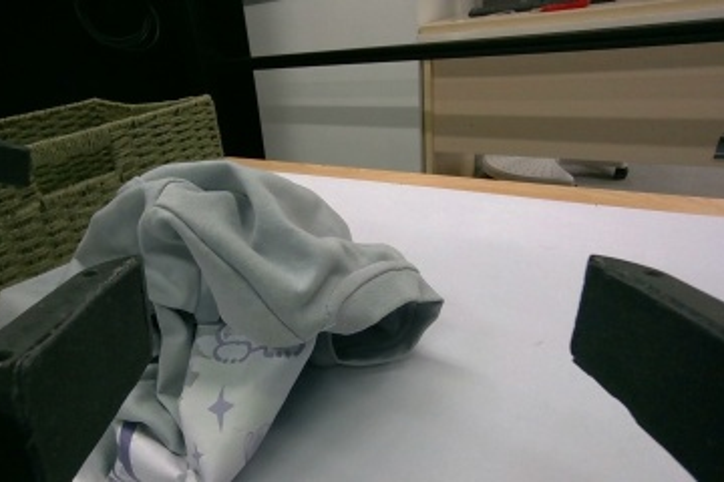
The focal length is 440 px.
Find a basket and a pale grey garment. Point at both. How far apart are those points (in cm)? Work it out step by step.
Basket: at (3, 231), depth: about 36.9 cm
Pale grey garment: at (272, 294), depth: about 20.5 cm
Difference in the image plane: about 25.0 cm
Depth difference = 36.9 - 20.5 = 16.4 cm
Distance = sqrt(difference in the image plane^2 + depth difference^2) = sqrt(25.0^2 + 16.4^2) = 29.9 cm
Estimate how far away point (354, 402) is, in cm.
23.5
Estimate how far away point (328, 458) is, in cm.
20.7
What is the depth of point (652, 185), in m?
1.666
